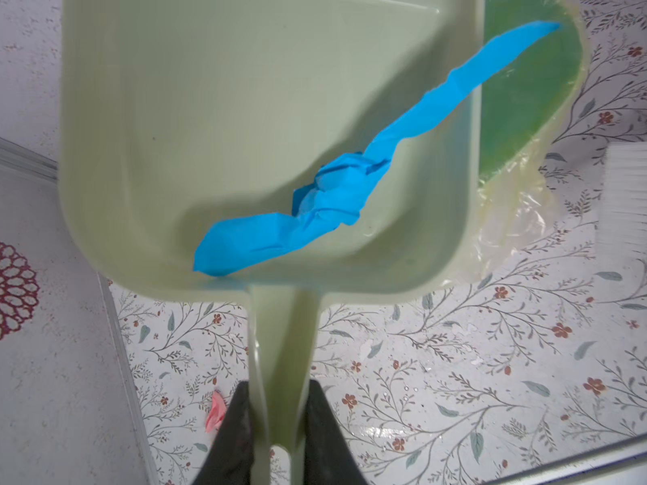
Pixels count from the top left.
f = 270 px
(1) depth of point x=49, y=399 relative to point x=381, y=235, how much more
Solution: About 0.249 meters.
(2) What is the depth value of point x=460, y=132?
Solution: About 0.105 meters.
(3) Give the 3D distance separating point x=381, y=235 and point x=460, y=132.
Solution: About 0.043 meters.
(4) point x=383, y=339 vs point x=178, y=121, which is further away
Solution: Point x=383, y=339.
